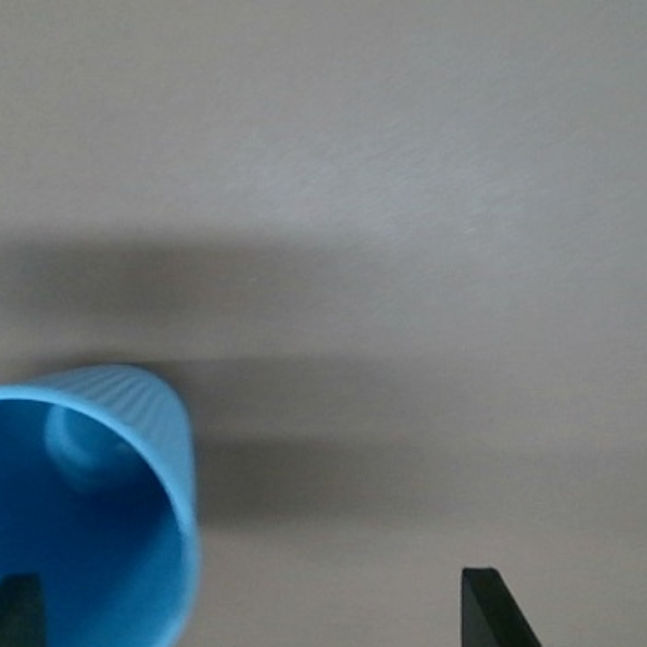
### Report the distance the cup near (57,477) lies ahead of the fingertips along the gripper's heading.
102mm more.

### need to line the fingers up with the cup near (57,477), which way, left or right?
Confirmed: left.

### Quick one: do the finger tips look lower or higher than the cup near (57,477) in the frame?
In the frame, the finger tips appear lower than the cup near (57,477).

